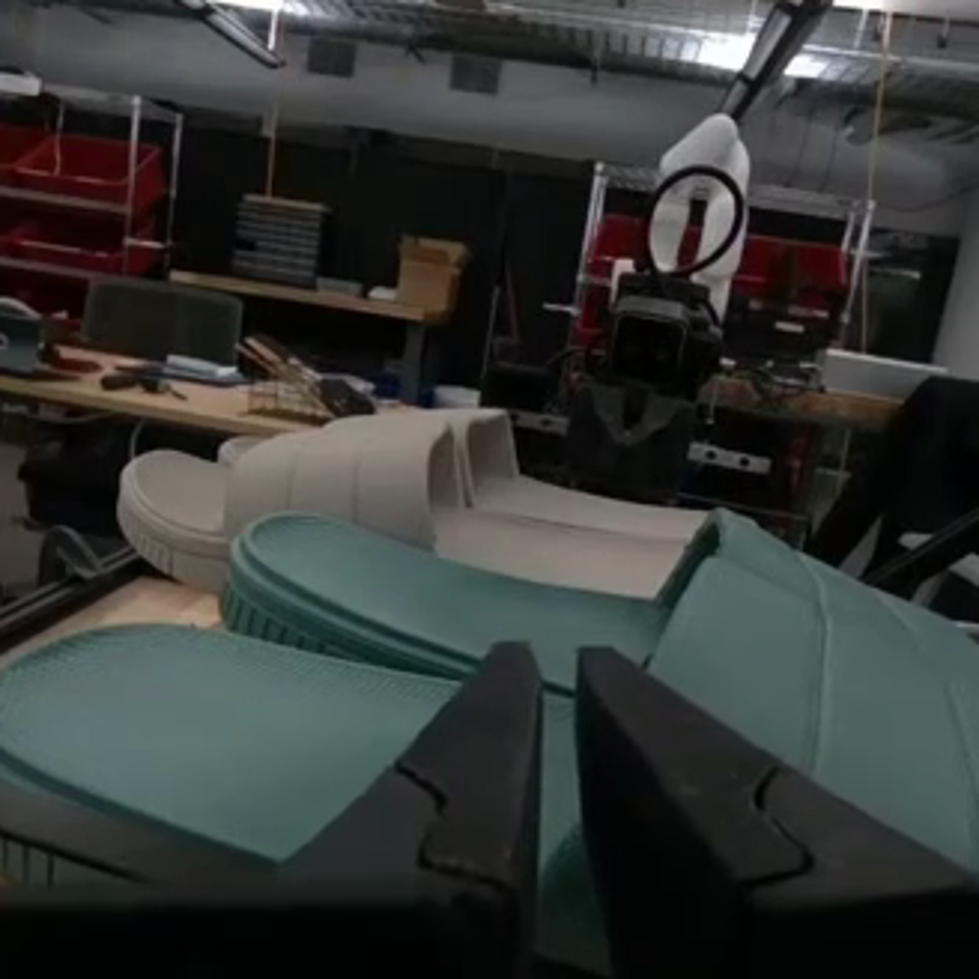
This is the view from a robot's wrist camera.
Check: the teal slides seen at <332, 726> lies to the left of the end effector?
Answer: yes
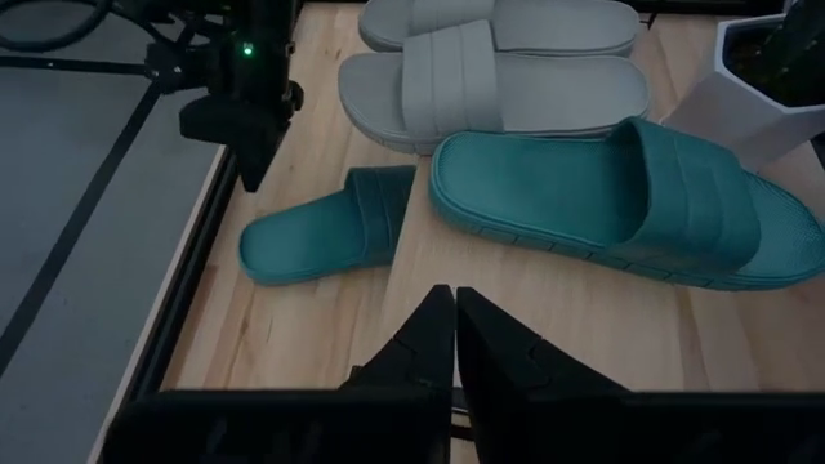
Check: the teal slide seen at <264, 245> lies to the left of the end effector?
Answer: yes
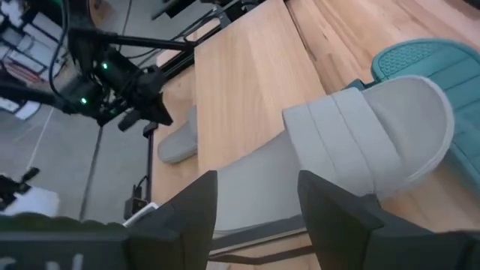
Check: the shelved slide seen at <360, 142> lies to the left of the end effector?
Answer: no
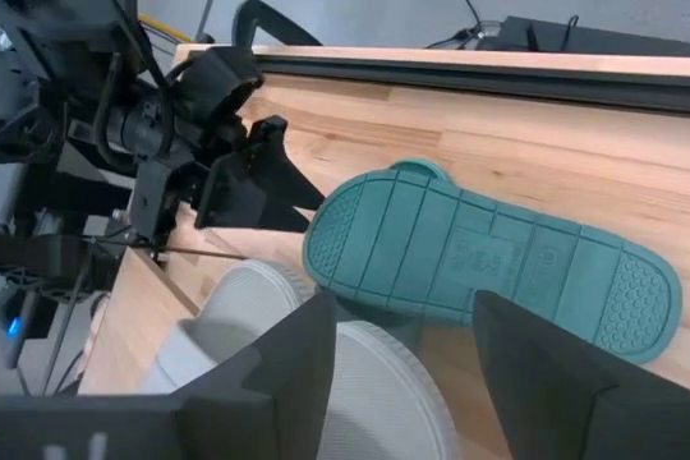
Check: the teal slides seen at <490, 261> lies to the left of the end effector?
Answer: no
